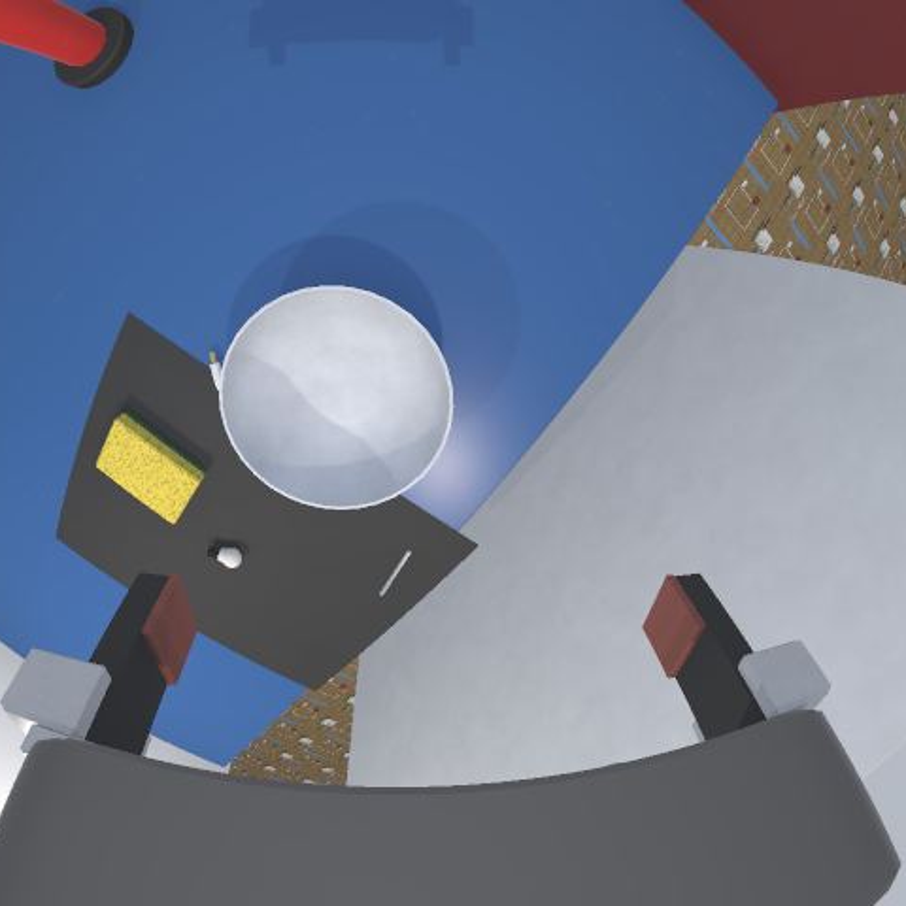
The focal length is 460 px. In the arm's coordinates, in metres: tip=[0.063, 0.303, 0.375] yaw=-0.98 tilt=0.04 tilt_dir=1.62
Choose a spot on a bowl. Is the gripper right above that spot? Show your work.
Bowl: at (336, 397)
Going straight down, the gripper lands at: (413, 332)
Error right in the image ≈ -0.068 m
Error up in the image ≈ -0.067 m
Image right, in the arm's axes = (cos(yaw), sin(yaw)) = (cos(-0.98), sin(-0.98)) = (0.557, -0.830)
Image up, in the arm's axes = (-sin(yaw), cos(yaw)) = (0.830, 0.557)
Move = error right × image right + error up × image up = -0.068 × (0.557, -0.830) + (-0.067) × (0.830, 0.557) = (-0.093, 0.019) m
New position = tip + move = (0.063, 0.303) + (-0.093, 0.019) = (-0.030, 0.322) m
Length of the move = √((-0.093)² + 0.019²) = 0.095 m
Lined up (within 0.02 m)? 0.095 ≥ 0.02, so no
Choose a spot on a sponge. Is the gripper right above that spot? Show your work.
Sponge: at (150, 467)
Going straight down, the gripper lands at: (413, 332)
Error right in the image ≈ -0.270 m
Error up in the image ≈ -0.138 m
Image right, in the arm's axes = (cos(yaw), sin(yaw)) = (cos(-0.98), sin(-0.98)) = (0.557, -0.830)
Image up, in the arm's axes = (-sin(yaw), cos(yaw)) = (0.830, 0.557)
Move = error right × image right + error up × image up = -0.270 × (0.557, -0.830) + (-0.138) × (0.830, 0.557) = (-0.265, 0.147) m
New position = tip + move = (0.063, 0.303) + (-0.265, 0.147) = (-0.202, 0.450) m
Length of the move = √((-0.265)² + 0.147²) = 0.303 m
Lined up (within 0.02 m)? 0.303 ≥ 0.02, so no
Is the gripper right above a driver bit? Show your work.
Driver bit: at (395, 572)
Going straight down, the gripper lands at: (413, 332)
Error right in the image ≈ -0.009 m
Error up in the image ≈ -0.274 m
Image right, in the arm's axes = (cos(yaw), sin(yaw)) = (cos(-0.98), sin(-0.98)) = (0.557, -0.830)
Image up, in the arm's axes = (-sin(yaw), cos(yaw)) = (0.830, 0.557)
Move = error right × image right + error up × image up = -0.009 × (0.557, -0.830) + (-0.274) × (0.830, 0.557) = (-0.232, -0.145) m
New position = tip + move = (0.063, 0.303) + (-0.232, -0.145) = (-0.169, 0.158) m
Length of the move = √((-0.232)² + (-0.145)²) = 0.274 m
Lined up (within 0.02 m)? 0.274 ≥ 0.02, so no
